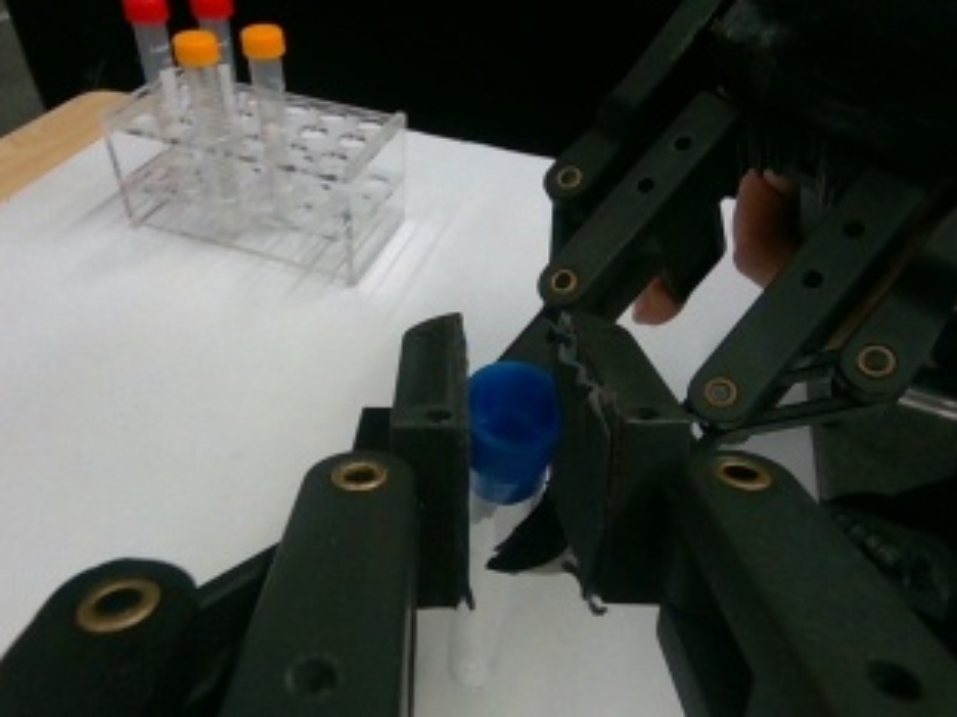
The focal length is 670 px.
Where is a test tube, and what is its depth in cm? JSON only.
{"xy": [259, 35], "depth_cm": 34.6}
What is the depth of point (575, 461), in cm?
8.4
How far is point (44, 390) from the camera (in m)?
0.32
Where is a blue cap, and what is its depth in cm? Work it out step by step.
Pixel: (513, 387)
Edge pixels: (513, 363), (513, 500)
Size in the image = 500 - 363 = 137 px
Actual size ~ 2.2 cm
Distance from the camera = focal length * actual size / size in the image = 670 * 2.2 / 137 = 10.8 cm
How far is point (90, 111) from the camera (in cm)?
56.5
